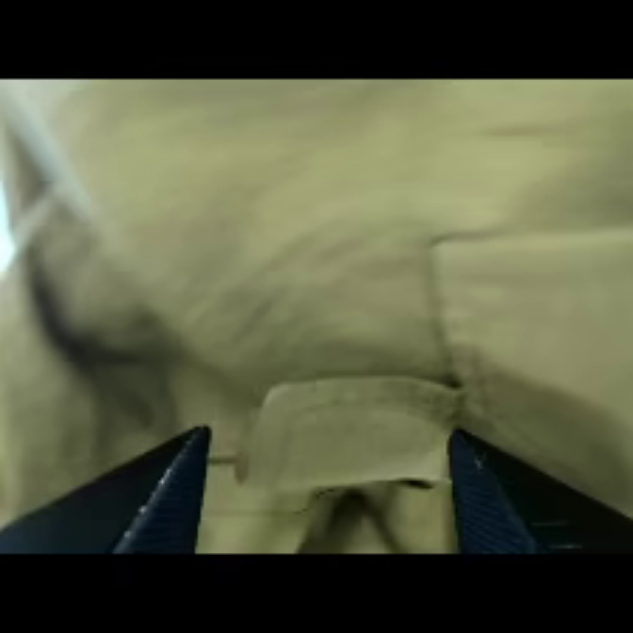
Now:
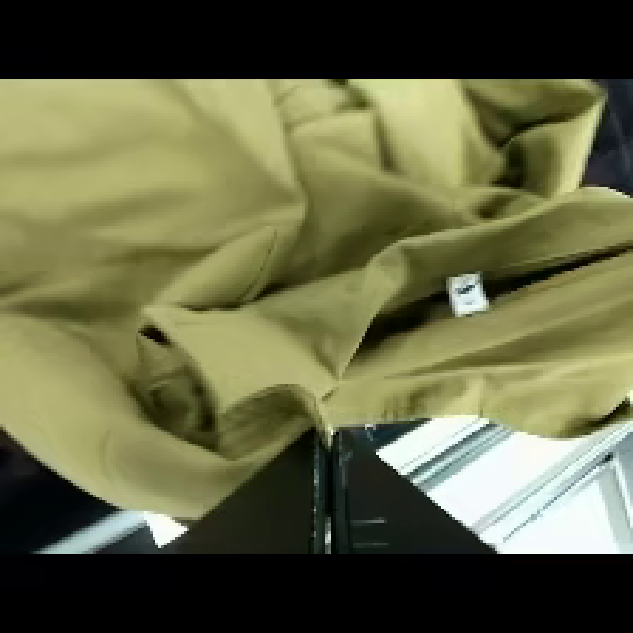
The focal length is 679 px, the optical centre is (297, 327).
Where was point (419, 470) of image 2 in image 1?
out of view
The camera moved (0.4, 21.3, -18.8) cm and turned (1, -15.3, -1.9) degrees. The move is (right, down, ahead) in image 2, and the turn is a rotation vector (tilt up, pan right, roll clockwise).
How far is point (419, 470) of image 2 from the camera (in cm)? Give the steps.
Match in image 1: out of view, so can't triangulate
Depth ≈ 46.1 cm
